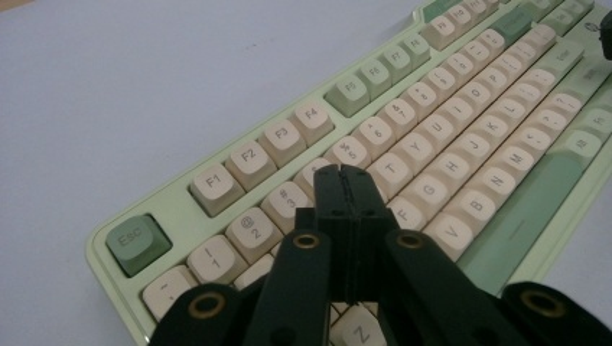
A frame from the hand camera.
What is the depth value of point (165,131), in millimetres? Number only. 196
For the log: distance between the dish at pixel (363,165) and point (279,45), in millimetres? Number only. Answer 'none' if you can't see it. none
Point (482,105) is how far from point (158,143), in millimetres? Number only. 191
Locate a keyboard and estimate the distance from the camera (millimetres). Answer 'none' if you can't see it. (446,123), 163 millimeters
